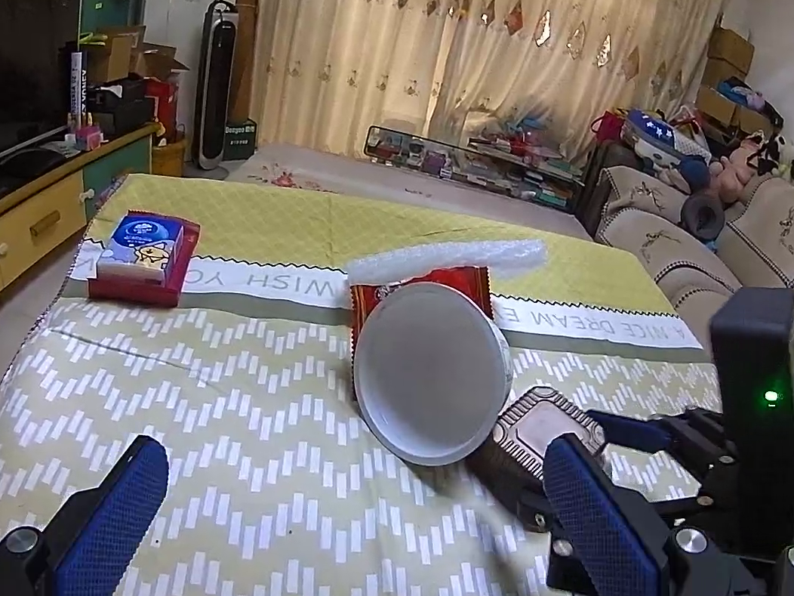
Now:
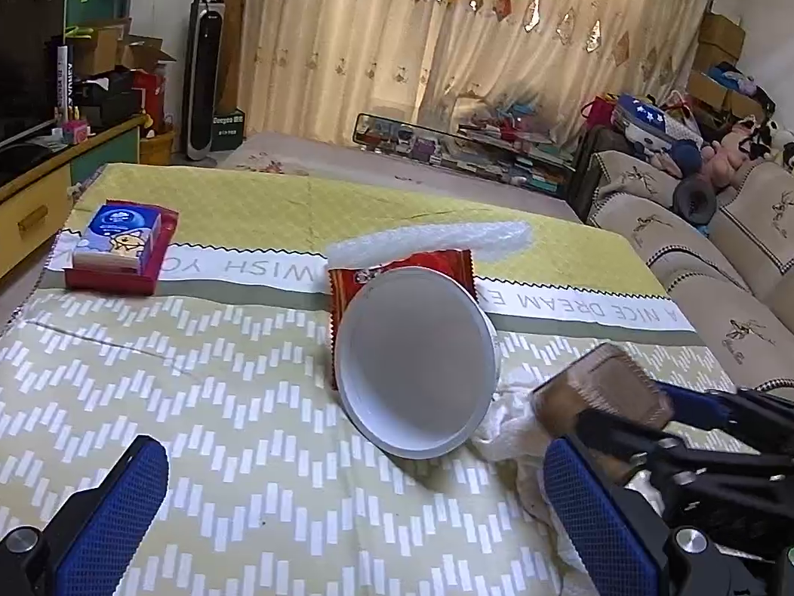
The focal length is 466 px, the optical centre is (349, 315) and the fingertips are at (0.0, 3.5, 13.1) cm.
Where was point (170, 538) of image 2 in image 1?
[198, 546]
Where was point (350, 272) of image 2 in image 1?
[371, 288]
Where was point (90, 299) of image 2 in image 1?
[115, 309]
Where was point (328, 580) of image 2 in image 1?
[353, 587]
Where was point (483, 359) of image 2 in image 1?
[496, 374]
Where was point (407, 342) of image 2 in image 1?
[424, 356]
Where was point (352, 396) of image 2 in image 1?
[371, 408]
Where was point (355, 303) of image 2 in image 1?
[373, 317]
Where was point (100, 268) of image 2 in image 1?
[124, 279]
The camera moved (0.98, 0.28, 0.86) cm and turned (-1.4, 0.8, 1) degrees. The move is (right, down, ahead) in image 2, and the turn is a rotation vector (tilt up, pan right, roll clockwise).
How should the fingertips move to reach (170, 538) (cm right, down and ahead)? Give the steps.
Match in image 1: (198, 546)
Lens distortion: too large to triangulate
Estimated depth: about 17.8 cm
Right of the camera: about -7.9 cm
Down from the camera: about 9.9 cm
Offset = (right, down, depth) - fingertips = (-7.9, 9.9, 17.8) - (0.0, 3.5, 13.1) = (-7.9, 6.4, 4.7) cm
Would the fingertips close on that exact spot? no
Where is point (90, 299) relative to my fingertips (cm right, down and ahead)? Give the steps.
Match in image 1: (115, 309)
Lens distortion: too large to triangulate
Estimated depth: about 29.0 cm
Right of the camera: about -18.1 cm
Down from the camera: about -1.1 cm
Offset = (right, down, depth) - fingertips = (-18.1, -1.1, 29.0) - (0.0, 3.5, 13.1) = (-18.1, -4.6, 15.9) cm
Would the fingertips close on that exact spot? no
